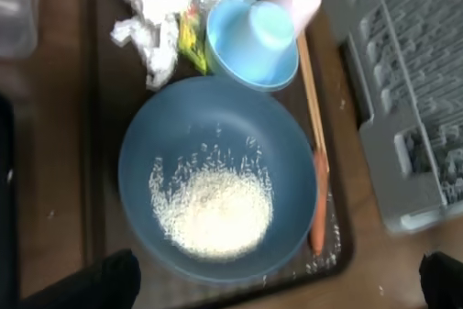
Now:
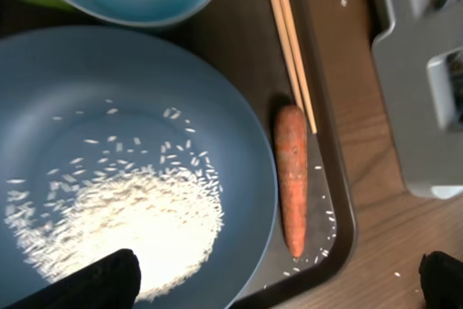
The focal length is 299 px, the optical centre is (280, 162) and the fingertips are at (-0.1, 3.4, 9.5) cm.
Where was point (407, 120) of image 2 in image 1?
[382, 174]
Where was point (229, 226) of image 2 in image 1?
[278, 218]
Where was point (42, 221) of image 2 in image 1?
[167, 187]
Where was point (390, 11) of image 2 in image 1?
[370, 108]
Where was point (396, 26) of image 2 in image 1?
[374, 116]
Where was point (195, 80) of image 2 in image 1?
[274, 120]
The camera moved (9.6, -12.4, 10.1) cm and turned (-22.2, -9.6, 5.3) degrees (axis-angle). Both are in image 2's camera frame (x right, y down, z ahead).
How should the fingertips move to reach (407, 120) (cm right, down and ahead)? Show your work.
In image 1: (382, 174)
Lens distortion: small
Corrected for the turn = (382, 174) rotated by (22.2, 9.6, -5.3) degrees = (447, 36)
Parallax in y = 36 - 120 = -84 px
Pixels from centre = 36 - 162 = -126 px
Depth = (focal length · move down - pixels from centre · move ahead) / parallax = (299 · (-12.4) - (-126) · 10.1) / (-84) = (-3707.6 - (-1272.6)) / (-84) = -2435 / (-84) = 29.0 cm
Right of the camera = (x - centre x) · depth / focal length = (407 - 280) · 29.0 / 299 = 12.3 cm
Down from the camera = (y - centre y) · depth / focal length = (120 - 162) · 29.0 / 299 = -4.1 cm
Offset = (right, down, depth) - fingertips = (12.3, -4.1, 29.0) - (-0.1, 3.4, 9.5) = (12.4, -7.5, 19.5) cm
Between the fingers? no
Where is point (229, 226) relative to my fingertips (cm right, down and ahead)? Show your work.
In image 1: (278, 218)
Lens distortion: small
Corrected for the turn = (278, 218) rotated by (22.2, 9.6, -5.3) degrees = (329, 98)
Parallax in y = 98 - 226 = -128 px
Pixels from centre = 98 - 162 = -64 px
Depth = (focal length · move down - pixels from centre · move ahead) / parallax = (299 · (-12.4) - (-64) · 10.1) / (-128) = (-3707.6 - (-646.4)) / (-128) = -3061.2 / (-128) = 23.9 cm
Right of the camera = (x - centre x) · depth / focal length = (229 - 280) · 23.9 / 299 = -4.1 cm
Down from the camera = (y - centre y) · depth / focal length = (226 - 162) · 23.9 / 299 = 5.1 cm
Offset = (right, down, depth) - fingertips = (-4.1, 5.1, 23.9) - (-0.1, 3.4, 9.5) = (-4.0, 1.7, 14.4) cm
Between the fingers? no
